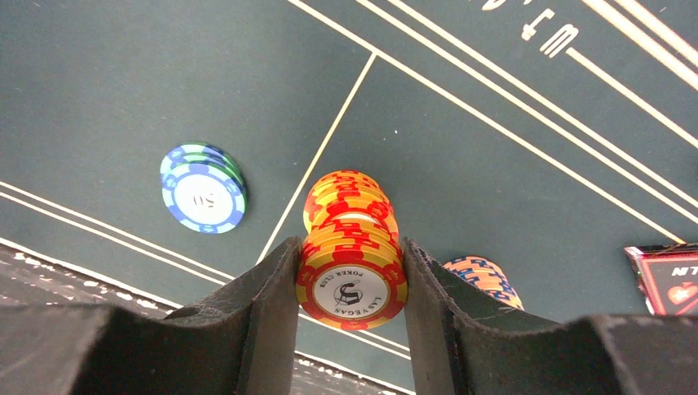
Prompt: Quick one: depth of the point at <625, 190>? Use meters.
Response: 0.176 meters.

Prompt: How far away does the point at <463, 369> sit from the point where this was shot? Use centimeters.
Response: 6.4 centimeters.

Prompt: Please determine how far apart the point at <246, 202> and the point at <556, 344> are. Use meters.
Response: 0.157 meters.

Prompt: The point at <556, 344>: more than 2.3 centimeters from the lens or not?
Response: Yes.

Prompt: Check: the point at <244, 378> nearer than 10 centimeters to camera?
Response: Yes.

